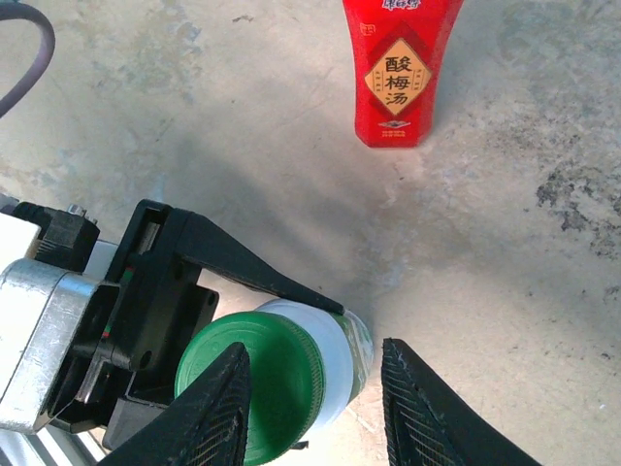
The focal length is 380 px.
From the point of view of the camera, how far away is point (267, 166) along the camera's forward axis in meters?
0.34

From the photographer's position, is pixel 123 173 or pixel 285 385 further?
pixel 123 173

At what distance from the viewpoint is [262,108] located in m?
0.36

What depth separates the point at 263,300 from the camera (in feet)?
1.03

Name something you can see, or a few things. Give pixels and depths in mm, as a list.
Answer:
- red bottle [400, 68]: 223 mm

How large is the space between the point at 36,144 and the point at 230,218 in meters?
0.24

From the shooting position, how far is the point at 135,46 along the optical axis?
15.84 inches

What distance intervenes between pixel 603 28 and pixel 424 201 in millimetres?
216

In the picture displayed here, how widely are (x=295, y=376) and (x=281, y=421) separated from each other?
0.039ft

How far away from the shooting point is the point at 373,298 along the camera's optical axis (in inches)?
11.78

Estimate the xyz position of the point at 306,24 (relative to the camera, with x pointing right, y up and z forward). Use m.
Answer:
(-0.004, 0.203, 0.373)

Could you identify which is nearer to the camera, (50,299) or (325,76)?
(50,299)

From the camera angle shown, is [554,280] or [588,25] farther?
[588,25]

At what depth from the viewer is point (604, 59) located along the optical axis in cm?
31.5

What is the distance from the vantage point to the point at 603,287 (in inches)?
10.80

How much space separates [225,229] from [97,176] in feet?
0.49

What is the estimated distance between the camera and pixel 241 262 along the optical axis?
6.56 inches

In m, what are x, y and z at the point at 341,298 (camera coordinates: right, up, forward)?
(0.024, -0.054, 0.303)
